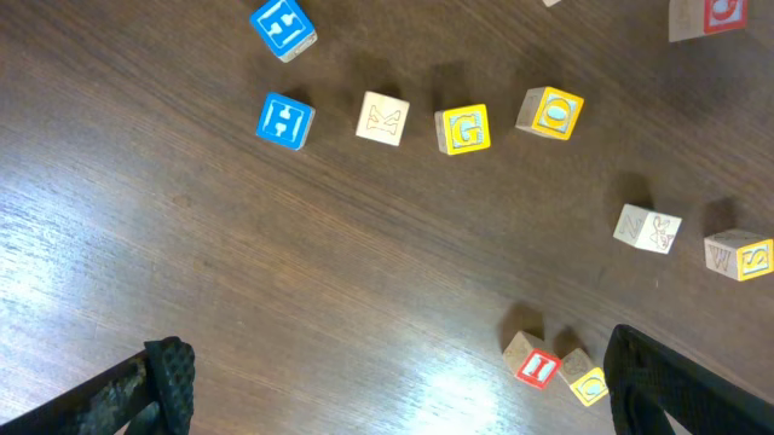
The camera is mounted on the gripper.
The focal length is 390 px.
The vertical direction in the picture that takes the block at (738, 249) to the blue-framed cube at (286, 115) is up.
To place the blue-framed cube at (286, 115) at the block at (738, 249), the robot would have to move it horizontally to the right in the image.
